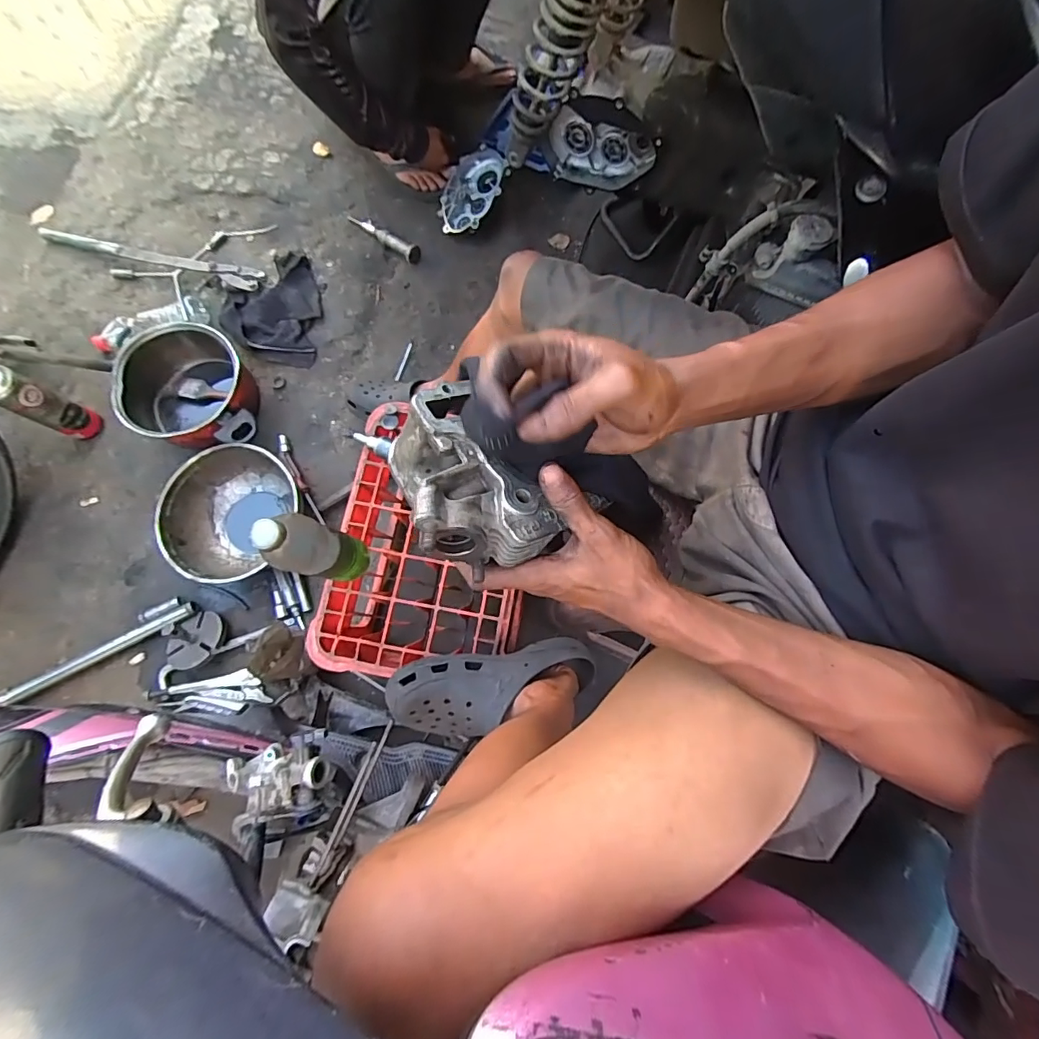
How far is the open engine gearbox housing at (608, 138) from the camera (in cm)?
75.4
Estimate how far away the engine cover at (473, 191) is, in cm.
110.9
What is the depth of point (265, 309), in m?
1.08
